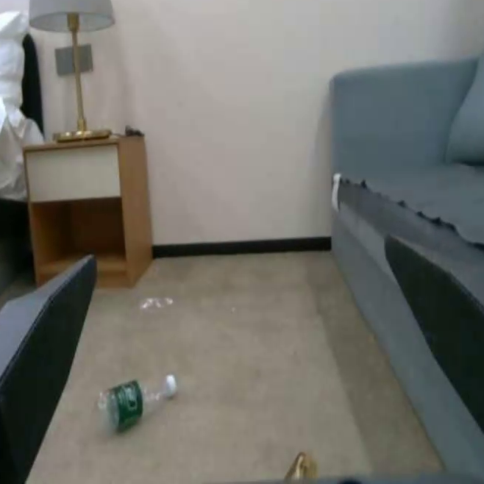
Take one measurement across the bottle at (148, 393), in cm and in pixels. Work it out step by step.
Real size ~ 16.3 cm
Edges: (104, 415), (175, 380)
Size in pixels = sqrt((175 - 104)**2 + (415 - 380)**2) = 79 px
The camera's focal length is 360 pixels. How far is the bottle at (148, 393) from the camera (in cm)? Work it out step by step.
Distance = focal length * real size / size in pixels = 360 * 16.3 / 79 = 74.3 cm
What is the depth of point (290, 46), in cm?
152.3
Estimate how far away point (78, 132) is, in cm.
138.0
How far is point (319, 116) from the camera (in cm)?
155.1
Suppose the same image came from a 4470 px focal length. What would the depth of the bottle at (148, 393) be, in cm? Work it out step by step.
Distance = focal length * real size / size in pixels = 4470 * 16.3 / 79 = 922.3 cm
